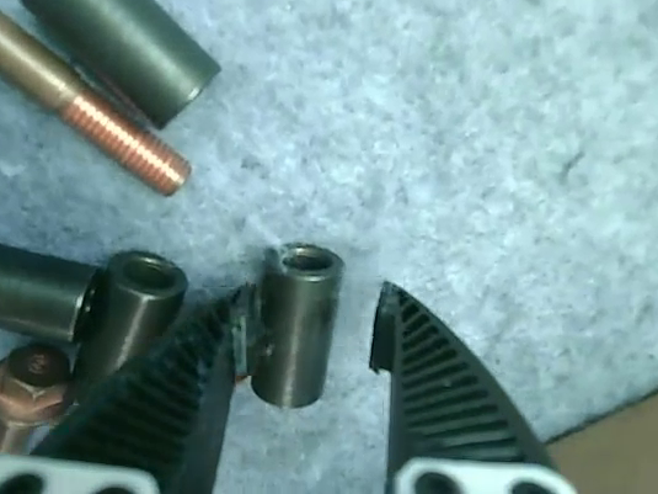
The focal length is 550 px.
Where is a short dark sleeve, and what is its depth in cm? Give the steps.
Position in the image: (298, 335)
Edges: (283, 406), (306, 244)
Size in pixels = sqrt((306 - 283)^2 + (406 - 244)^2) = 164 px
True size: about 3.6 cm
Depth = focal length * true size / size in pixels = 550 * 3.6 / 164 = 12.1 cm
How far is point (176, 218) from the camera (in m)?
0.13
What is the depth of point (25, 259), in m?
0.12
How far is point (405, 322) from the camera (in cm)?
11.1
